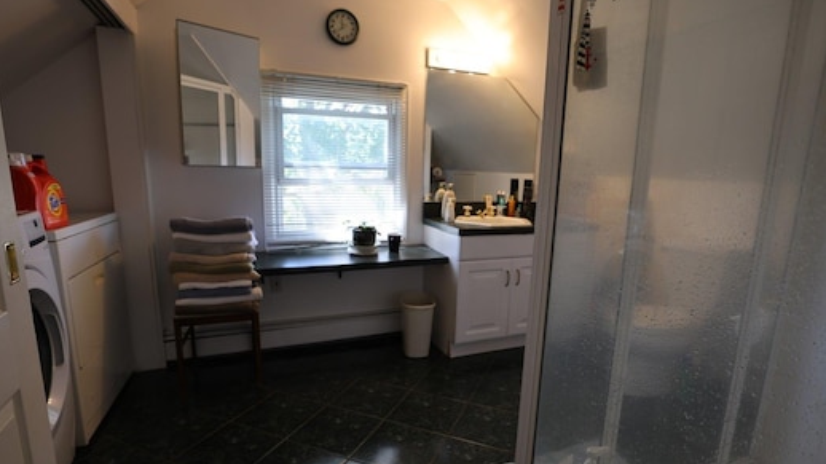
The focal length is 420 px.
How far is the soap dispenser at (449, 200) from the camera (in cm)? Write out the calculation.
Edges: (449, 182), (447, 222)
Real size ~ 28.4 cm
Apparent size = sqrt((449 - 447)**2 + (222 - 182)**2) = 40 px
Distance from the camera = focal length * real size / apparent size = 420 * 28.4 / 40 = 298.2 cm
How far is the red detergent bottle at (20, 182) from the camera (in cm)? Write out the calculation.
Edges: (19, 152), (27, 212)
Real size ~ 22.9 cm
Apparent size = sqrt((27 - 19)**2 + (212 - 152)**2) = 61 px
Distance from the camera = focal length * real size / apparent size = 420 * 22.9 / 61 = 157.7 cm
